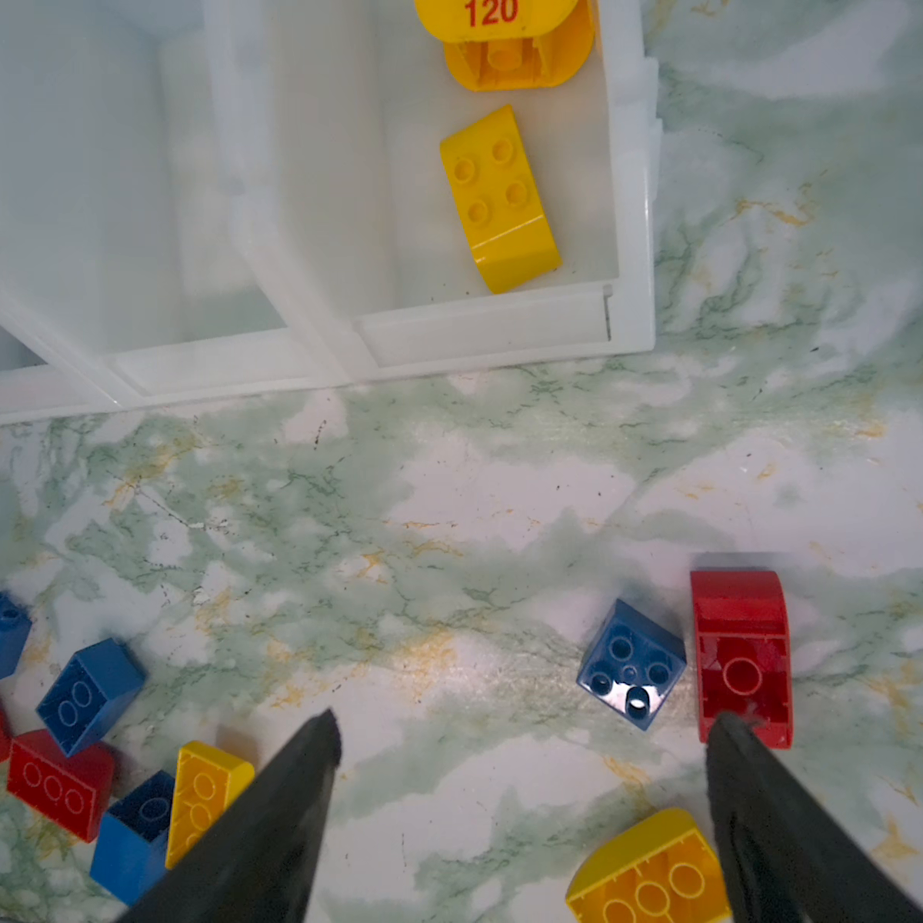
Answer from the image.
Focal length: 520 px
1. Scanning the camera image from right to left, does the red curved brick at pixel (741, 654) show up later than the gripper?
no
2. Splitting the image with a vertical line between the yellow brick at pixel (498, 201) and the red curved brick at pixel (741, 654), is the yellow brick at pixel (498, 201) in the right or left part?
left
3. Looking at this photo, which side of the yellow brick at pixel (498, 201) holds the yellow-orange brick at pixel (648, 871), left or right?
right
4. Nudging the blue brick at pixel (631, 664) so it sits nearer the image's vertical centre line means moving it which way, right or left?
left
